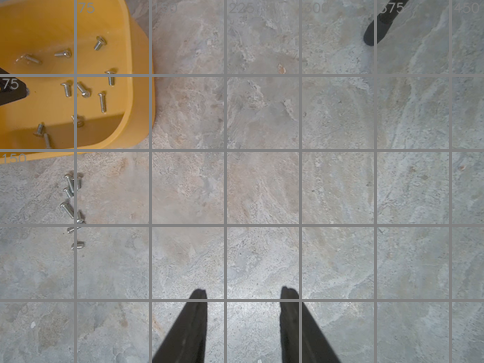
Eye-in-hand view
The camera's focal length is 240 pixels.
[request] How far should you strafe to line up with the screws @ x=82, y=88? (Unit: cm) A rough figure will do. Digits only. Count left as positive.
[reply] 21
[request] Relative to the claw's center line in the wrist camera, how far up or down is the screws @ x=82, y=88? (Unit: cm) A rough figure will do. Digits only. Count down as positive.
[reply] -3
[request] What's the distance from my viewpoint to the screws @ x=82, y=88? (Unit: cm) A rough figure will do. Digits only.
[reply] 31
